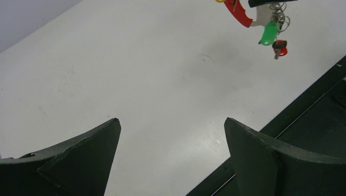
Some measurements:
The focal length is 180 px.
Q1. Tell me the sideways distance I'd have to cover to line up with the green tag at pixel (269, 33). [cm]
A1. Right 15.7 cm.

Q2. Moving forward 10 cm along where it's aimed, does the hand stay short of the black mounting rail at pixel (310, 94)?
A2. Yes.

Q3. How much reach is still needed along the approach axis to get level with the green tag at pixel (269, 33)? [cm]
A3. Approx. 19.0 cm.

